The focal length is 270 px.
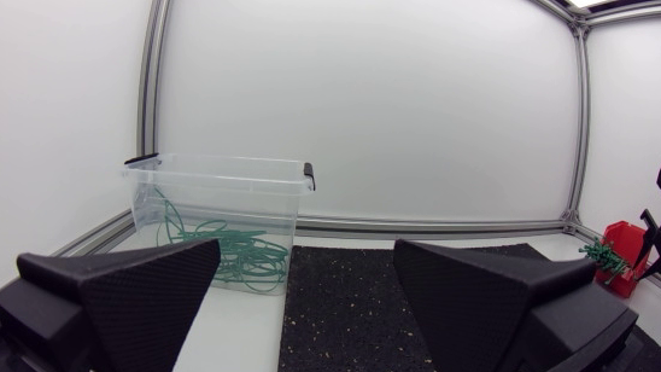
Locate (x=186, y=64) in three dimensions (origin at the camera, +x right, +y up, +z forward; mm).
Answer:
(-341, 291, 543)

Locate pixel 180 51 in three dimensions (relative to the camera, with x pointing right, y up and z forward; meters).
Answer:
(-0.359, 0.327, 0.533)

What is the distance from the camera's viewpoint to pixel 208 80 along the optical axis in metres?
0.558

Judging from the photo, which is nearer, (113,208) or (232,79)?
(113,208)

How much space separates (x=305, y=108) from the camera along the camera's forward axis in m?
0.595

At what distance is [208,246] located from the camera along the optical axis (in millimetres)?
89

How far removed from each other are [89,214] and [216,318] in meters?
0.336

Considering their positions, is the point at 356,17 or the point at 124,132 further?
the point at 356,17

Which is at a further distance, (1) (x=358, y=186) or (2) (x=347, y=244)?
(1) (x=358, y=186)

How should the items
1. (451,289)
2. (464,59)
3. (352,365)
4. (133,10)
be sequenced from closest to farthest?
(451,289) < (352,365) < (133,10) < (464,59)

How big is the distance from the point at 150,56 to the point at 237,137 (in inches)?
11.76

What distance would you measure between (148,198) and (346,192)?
438 millimetres

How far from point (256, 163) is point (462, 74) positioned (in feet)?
1.803

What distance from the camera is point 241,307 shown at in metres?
0.333

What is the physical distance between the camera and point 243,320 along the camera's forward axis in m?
0.306

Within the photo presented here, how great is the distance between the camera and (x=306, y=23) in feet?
1.800

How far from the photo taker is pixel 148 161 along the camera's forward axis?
0.390 meters

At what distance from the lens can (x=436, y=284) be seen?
0.259 feet

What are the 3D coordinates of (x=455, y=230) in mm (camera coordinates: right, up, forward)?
(324, -115, 650)

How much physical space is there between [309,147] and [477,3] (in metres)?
0.630

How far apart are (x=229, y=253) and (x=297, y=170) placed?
0.652ft

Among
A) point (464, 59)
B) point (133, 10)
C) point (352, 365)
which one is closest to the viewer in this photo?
point (352, 365)

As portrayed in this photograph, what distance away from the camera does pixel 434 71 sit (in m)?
0.598
